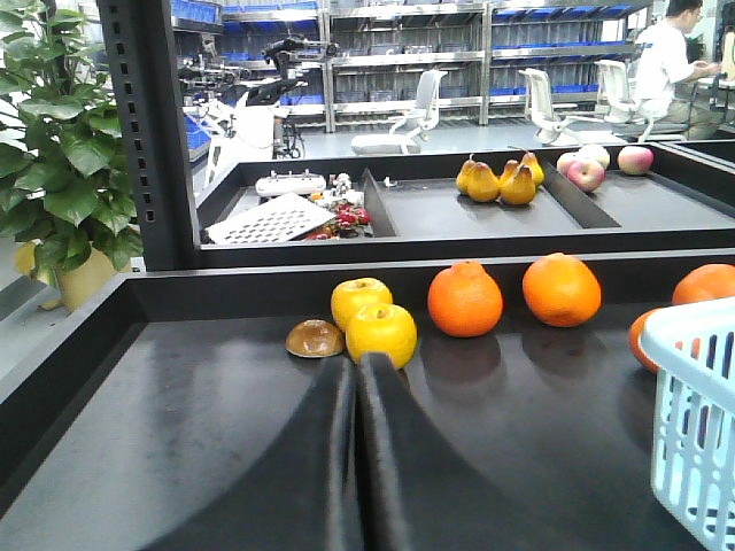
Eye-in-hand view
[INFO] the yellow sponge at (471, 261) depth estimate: Yellow sponge not visible.
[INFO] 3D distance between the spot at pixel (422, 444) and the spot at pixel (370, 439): 0.010 metres.
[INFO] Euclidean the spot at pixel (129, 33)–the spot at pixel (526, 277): 0.594 metres.
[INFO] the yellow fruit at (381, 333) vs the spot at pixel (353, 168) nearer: The yellow fruit at (381, 333).
